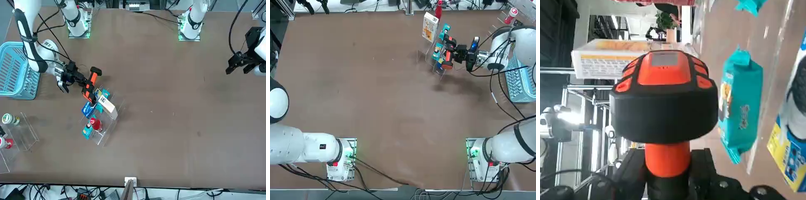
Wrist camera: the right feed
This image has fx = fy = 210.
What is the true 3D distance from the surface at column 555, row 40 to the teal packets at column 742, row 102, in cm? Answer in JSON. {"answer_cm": 543.2}
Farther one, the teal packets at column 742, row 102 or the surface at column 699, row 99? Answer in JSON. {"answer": "teal packets at column 742, row 102"}
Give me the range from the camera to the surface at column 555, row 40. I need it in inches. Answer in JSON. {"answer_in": 186.3}
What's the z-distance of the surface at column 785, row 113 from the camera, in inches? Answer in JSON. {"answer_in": 7.5}
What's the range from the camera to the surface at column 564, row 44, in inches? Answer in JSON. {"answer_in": 202.4}
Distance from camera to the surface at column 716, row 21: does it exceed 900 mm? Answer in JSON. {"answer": false}
